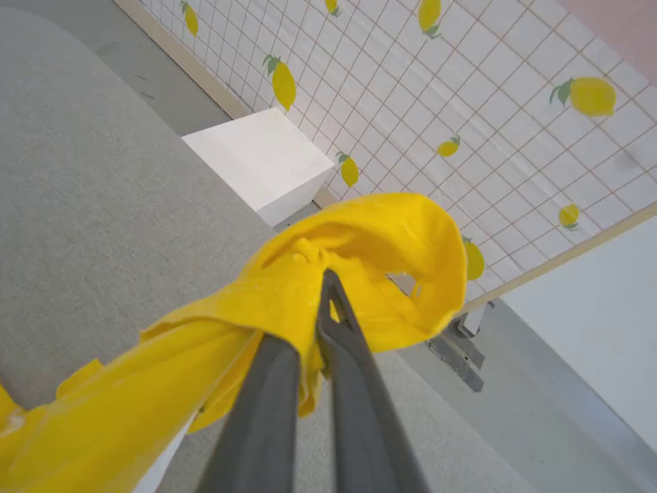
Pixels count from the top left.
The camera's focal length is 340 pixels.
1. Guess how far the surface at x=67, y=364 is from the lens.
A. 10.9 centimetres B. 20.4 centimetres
B
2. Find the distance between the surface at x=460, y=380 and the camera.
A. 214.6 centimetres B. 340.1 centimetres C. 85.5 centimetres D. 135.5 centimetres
C
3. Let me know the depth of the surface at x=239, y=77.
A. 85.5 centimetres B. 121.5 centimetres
A
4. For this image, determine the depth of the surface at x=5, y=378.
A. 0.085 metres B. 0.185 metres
B
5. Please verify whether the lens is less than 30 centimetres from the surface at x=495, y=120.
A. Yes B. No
B
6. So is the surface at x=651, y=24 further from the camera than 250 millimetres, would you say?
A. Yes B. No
A
